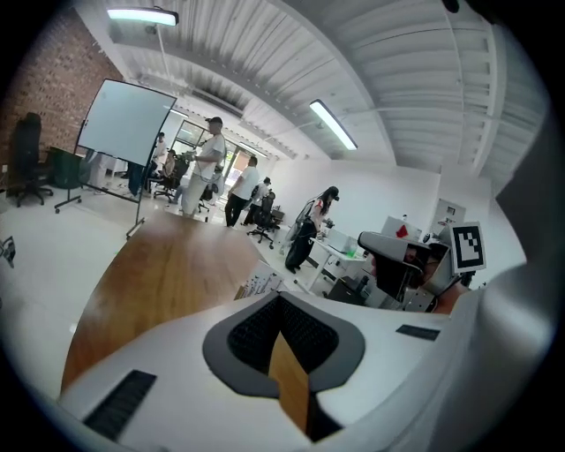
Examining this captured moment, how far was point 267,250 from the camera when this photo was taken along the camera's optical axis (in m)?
2.910

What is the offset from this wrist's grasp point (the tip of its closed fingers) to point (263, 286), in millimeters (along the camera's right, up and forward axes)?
(-54, -119, 230)

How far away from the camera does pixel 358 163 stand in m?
2.980

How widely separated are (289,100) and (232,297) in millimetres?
3205

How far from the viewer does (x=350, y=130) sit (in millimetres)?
2226

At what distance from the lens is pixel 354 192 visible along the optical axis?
2.929 meters

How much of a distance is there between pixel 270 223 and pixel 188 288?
285.2cm

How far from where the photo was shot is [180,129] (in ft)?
11.642

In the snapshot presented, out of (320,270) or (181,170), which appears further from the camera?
(181,170)

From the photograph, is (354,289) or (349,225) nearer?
(354,289)

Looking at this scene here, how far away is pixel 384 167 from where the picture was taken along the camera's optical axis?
2.474 metres

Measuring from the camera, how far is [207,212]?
3315mm

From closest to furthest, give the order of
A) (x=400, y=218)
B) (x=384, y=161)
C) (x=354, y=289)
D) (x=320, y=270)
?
(x=354, y=289) < (x=320, y=270) < (x=400, y=218) < (x=384, y=161)

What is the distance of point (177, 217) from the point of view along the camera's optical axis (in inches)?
26.29

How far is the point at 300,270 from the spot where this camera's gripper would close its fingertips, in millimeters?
2677

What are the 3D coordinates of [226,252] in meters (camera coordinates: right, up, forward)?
(-0.253, -0.136, 0.593)

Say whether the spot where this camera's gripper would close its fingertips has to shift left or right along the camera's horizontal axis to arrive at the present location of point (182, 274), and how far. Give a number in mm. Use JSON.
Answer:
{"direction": "left", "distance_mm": 307}

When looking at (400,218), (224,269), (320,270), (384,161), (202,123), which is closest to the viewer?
(224,269)

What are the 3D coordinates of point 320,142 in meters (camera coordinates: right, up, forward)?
(1.022, 2.091, 3.095)

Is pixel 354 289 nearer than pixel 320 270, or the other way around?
pixel 354 289

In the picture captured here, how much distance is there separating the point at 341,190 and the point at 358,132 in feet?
4.678

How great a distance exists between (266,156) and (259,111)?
7.747ft

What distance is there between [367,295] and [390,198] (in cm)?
202.0

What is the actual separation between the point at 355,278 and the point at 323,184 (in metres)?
2.696

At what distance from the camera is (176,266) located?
35.4 centimetres

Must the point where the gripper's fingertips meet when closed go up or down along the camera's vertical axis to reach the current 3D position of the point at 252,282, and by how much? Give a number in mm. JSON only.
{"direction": "down", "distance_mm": 112}

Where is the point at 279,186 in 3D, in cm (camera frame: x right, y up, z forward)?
(-4.8, 143.4, 516.4)
